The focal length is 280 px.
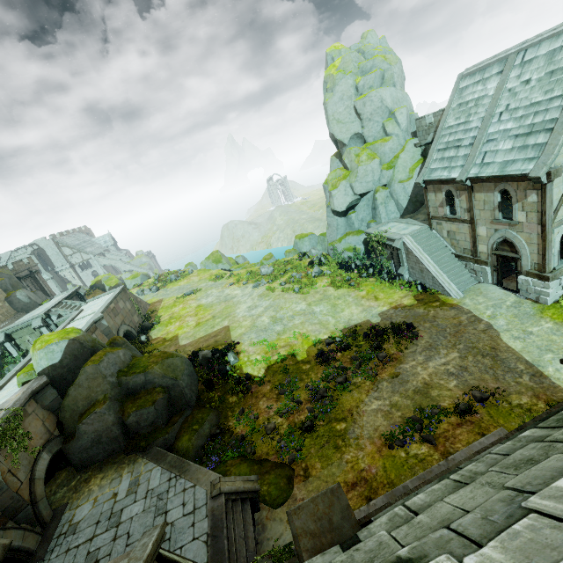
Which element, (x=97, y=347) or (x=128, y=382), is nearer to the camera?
(x=128, y=382)

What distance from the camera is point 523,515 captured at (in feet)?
7.13

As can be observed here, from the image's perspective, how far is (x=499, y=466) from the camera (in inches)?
127

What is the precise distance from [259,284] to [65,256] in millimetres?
59011

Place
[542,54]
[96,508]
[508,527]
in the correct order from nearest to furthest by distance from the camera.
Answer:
[508,527]
[96,508]
[542,54]

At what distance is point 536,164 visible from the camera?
13.8 m

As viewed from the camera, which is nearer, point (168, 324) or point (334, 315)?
point (334, 315)

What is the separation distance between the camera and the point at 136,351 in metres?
20.4

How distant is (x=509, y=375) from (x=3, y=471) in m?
23.4

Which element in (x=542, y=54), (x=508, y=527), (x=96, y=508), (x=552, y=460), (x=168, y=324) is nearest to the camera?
(x=508, y=527)

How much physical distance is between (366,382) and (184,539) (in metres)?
10.7

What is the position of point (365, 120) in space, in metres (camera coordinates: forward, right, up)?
(27.84, 8.31, 15.88)

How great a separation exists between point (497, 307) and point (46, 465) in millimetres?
26546

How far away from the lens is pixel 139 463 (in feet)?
48.4

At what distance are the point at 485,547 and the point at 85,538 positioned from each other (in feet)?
54.8

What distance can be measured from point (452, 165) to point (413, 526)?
2156 centimetres

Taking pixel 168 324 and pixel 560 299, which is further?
pixel 168 324

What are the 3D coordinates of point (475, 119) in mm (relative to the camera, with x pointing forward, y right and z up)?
(17906, 12339, 10324)

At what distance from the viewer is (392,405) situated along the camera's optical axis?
13.9 meters

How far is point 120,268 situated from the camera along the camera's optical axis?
69.4m

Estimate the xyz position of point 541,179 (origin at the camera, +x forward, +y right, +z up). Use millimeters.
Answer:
(13578, 12539, 4943)

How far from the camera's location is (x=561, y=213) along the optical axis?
1479 centimetres

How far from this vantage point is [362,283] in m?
24.5
